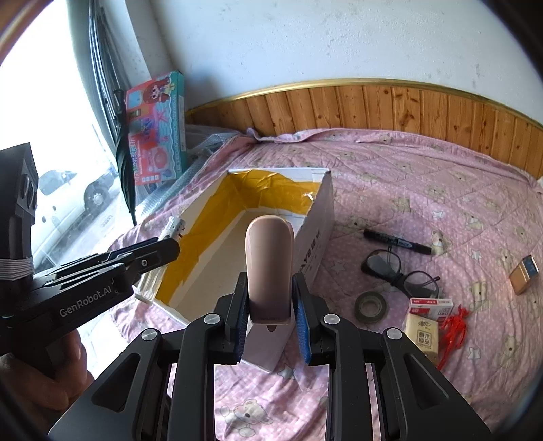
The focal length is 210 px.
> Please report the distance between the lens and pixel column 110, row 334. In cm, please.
I'd say 32.2 centimetres.
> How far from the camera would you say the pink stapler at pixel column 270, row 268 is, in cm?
The depth is 9.6 centimetres.
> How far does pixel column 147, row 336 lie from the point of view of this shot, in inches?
Depth: 2.4 inches.
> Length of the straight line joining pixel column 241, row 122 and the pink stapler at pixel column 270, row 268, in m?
I'd say 0.869 metres.
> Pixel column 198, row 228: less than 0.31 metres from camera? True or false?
False
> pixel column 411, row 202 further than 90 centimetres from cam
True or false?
False
